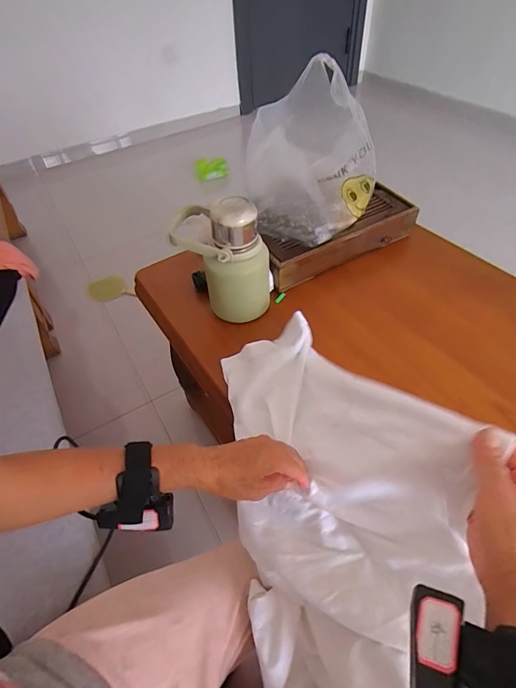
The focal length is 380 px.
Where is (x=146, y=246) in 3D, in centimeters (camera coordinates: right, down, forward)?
(-43.0, -37.5, 147.1)

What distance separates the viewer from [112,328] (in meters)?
1.44

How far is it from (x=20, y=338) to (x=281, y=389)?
1.590ft

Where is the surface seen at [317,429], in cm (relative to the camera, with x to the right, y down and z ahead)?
(7.5, 10.7, 48.3)

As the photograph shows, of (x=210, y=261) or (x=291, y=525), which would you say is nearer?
(x=291, y=525)

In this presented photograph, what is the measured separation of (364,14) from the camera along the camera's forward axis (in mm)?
2168

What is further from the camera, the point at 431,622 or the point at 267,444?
the point at 267,444

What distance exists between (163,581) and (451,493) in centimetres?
34.6

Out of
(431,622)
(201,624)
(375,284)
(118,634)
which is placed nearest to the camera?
(431,622)

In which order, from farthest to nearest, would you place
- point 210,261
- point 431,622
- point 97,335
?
1. point 97,335
2. point 210,261
3. point 431,622

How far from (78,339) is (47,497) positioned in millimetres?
1282

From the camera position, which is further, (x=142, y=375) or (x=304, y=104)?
(x=142, y=375)

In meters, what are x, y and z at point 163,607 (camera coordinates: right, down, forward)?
(-0.105, 0.292, 0.427)

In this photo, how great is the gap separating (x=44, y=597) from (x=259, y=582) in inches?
9.91

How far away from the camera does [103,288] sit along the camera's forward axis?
4.396ft

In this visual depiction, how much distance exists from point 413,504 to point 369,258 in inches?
18.32

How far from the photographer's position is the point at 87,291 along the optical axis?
4.471 feet

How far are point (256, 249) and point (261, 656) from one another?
50.8 cm

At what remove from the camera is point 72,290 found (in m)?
1.33

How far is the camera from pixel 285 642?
434 mm

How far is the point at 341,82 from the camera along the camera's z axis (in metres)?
0.66

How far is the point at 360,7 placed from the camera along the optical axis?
2.08m

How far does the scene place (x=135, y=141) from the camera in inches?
76.18
